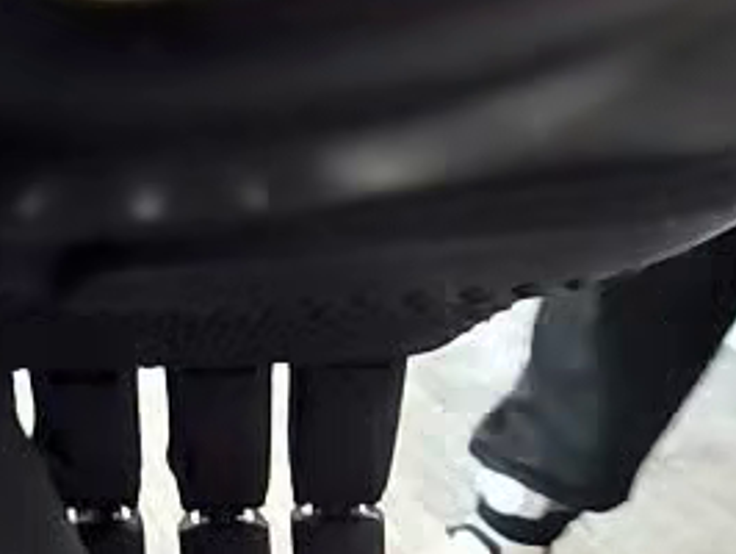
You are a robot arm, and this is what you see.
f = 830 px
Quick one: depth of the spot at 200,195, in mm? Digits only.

59

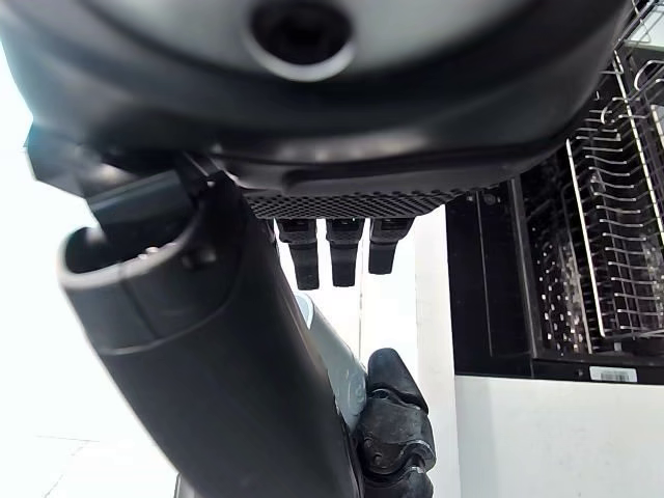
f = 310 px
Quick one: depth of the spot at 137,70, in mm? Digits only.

40

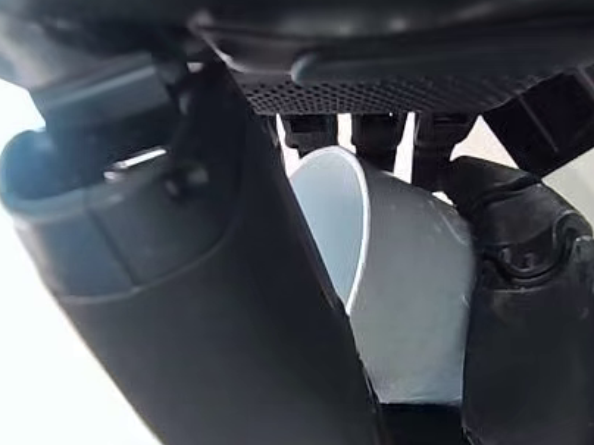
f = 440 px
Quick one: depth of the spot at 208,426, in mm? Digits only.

68

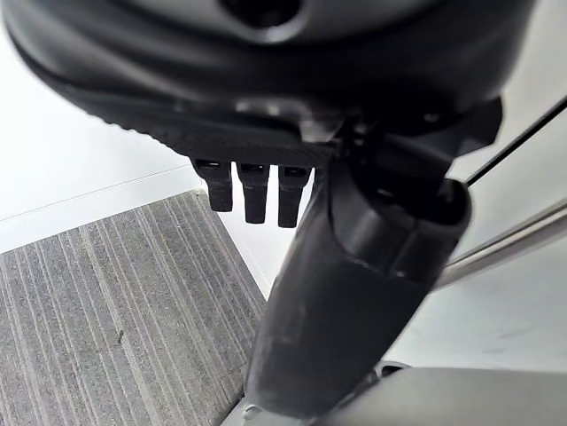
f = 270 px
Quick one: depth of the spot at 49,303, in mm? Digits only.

527

